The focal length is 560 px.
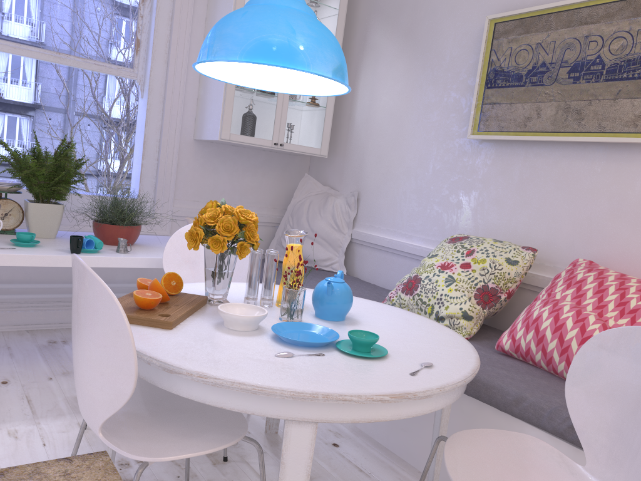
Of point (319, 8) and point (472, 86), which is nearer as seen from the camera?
point (472, 86)

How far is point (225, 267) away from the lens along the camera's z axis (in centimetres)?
182

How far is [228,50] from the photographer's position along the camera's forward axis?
1753 mm

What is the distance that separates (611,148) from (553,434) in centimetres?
130

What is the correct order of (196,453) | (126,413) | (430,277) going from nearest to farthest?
1. (196,453)
2. (126,413)
3. (430,277)

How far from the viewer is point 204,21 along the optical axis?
3583mm

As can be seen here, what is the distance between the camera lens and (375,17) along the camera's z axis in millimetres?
3679

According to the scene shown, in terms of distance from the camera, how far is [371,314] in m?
2.01

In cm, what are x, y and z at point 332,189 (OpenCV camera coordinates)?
(8, -36, 395)

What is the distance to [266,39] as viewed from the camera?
1.73 meters

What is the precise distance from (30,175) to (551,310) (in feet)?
7.77

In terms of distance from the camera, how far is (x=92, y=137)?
6438 millimetres

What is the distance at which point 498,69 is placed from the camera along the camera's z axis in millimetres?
2788

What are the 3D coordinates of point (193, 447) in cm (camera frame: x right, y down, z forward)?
(-29, 47, 126)

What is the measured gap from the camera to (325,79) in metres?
2.17

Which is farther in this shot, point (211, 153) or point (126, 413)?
point (211, 153)

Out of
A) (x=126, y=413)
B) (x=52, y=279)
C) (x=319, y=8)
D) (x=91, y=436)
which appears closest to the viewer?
(x=126, y=413)

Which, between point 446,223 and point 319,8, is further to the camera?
point 319,8

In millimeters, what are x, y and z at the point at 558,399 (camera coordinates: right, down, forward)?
(770, 515, 1795)

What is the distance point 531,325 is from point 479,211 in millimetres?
942

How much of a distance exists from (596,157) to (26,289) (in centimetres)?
310

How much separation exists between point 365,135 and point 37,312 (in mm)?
2316

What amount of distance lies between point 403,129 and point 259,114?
90cm
